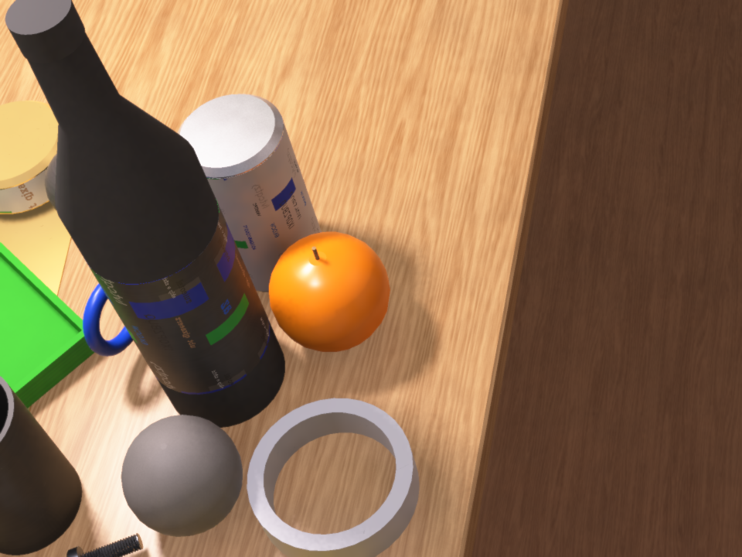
**Question:** Depth to the bottle at (150, 229), please. Tell me briefly.
**Answer:** Estimated at 24.0 inches.

**Question:** How far is the can at (253, 178) from me, looking through this camera? Tell me briefly.
**Answer:** Around 28.5 inches.

**Question:** Is it the ball at (182, 476) or the spot at (44, 117) that's closer to the camera? Tell me briefly.
**Answer:** Closer: the ball at (182, 476)

